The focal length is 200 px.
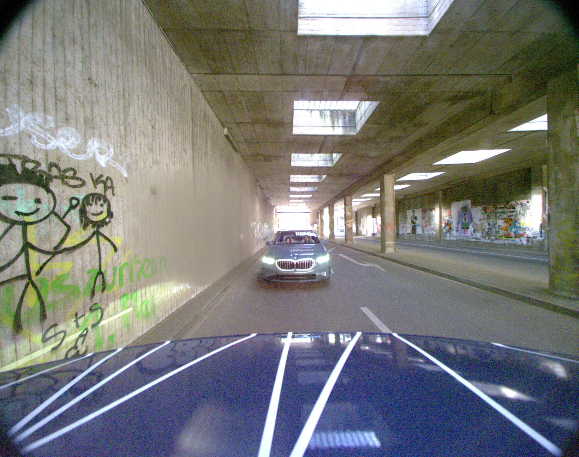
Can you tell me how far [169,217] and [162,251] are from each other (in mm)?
619

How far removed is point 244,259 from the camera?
32.0 ft

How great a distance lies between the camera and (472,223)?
14.8m

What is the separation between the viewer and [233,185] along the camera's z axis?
8029 mm

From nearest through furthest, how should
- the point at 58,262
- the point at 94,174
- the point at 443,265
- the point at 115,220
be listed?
the point at 58,262, the point at 94,174, the point at 115,220, the point at 443,265

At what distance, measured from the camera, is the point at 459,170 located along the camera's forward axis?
40.3 feet

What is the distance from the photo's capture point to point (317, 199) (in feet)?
75.5

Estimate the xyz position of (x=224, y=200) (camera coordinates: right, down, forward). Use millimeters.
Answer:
(-2226, -1036, 6875)

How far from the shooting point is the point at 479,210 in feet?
46.6

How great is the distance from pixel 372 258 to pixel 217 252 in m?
7.79

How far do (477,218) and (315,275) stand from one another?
52.1ft

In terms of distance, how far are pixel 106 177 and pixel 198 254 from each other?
2607 millimetres

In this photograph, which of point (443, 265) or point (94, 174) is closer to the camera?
point (94, 174)

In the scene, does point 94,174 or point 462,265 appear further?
point 462,265

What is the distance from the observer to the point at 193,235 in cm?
454

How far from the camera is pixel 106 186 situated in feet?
7.90

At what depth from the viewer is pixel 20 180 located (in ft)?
5.36

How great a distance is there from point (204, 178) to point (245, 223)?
507 centimetres

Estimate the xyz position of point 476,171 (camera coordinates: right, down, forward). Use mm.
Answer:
(11522, -3705, 12610)

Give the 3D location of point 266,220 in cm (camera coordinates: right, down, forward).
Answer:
(-233, -98, 1939)

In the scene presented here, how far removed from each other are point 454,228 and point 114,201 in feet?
68.2

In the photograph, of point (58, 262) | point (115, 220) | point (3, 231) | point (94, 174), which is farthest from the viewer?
point (115, 220)
